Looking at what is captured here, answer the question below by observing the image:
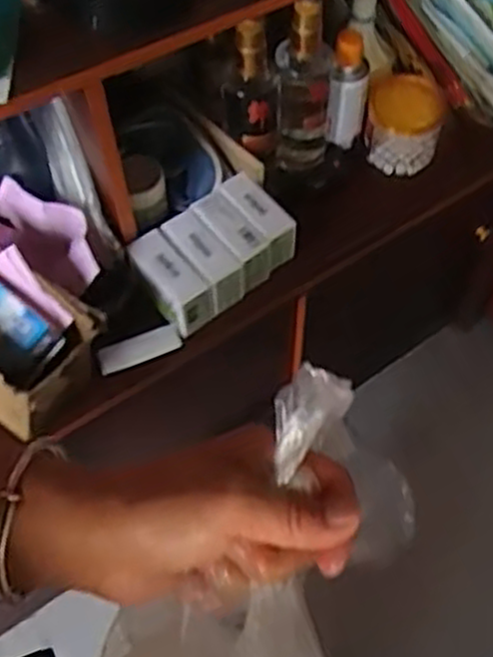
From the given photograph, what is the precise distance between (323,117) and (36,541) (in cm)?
75.0

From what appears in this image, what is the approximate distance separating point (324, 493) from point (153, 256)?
543 millimetres

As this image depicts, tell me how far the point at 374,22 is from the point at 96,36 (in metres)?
0.49

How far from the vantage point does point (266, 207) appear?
900 mm

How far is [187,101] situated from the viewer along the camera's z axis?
2.875 ft

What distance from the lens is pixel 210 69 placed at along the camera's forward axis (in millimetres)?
850

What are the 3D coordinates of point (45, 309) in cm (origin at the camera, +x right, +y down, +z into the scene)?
(-19.3, -2.3, 79.4)

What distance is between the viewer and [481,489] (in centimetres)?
167.8

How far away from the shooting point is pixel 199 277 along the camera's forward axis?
2.781 feet

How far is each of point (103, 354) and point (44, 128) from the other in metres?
0.25

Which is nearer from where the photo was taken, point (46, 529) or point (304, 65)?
point (46, 529)

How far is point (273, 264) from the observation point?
93.2 cm

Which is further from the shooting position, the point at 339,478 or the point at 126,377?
the point at 126,377

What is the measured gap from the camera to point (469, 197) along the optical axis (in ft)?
3.39

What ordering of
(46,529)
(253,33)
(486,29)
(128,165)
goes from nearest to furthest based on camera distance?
1. (46,529)
2. (253,33)
3. (128,165)
4. (486,29)

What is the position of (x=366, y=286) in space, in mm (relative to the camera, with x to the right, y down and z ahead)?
(177, -63, 1127)

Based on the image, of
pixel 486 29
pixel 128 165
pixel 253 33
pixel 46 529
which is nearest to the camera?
pixel 46 529

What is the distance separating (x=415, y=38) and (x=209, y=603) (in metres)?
0.84

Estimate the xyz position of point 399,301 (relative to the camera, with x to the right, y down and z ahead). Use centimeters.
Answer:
(24.8, -4.5, 123.8)

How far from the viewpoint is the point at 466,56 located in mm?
983

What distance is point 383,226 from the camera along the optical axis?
969 millimetres

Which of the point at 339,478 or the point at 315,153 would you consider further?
the point at 315,153

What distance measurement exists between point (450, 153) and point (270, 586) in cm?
75.1
